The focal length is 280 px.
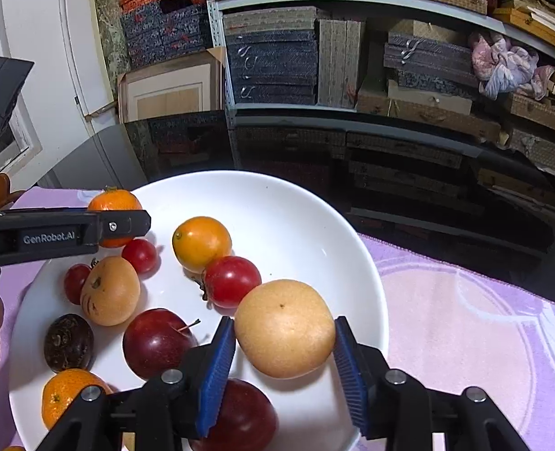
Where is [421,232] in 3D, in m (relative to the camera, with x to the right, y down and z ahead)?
(0.635, 0.016, 1.107)

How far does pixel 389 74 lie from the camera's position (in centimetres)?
93.3

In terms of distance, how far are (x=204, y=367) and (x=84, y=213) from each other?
0.318ft

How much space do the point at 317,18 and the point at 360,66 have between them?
27.3cm

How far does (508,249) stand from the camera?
93.3cm

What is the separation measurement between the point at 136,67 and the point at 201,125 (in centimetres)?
130.5

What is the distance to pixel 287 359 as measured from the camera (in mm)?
97

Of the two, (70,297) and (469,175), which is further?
(469,175)

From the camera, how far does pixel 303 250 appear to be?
179 millimetres

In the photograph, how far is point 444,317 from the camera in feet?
0.497

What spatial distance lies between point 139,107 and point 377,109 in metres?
1.140

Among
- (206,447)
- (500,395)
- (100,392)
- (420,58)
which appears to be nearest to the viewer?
(100,392)

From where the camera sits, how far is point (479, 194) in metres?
0.963

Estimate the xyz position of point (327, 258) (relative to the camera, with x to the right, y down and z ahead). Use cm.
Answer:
(3.0, 2.0, 16.4)

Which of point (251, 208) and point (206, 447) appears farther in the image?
point (251, 208)

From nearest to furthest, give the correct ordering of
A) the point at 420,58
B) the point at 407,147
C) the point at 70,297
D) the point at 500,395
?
the point at 500,395
the point at 70,297
the point at 420,58
the point at 407,147

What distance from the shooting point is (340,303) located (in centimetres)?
14.4

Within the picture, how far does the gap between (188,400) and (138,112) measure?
4.979ft

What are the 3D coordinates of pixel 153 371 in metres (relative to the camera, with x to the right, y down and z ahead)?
(-0.060, 0.068, 0.109)

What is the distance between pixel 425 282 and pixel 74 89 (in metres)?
1.605

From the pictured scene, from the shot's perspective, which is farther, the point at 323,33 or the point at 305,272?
the point at 323,33

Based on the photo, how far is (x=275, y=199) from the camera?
205 mm

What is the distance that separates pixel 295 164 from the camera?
1.302m
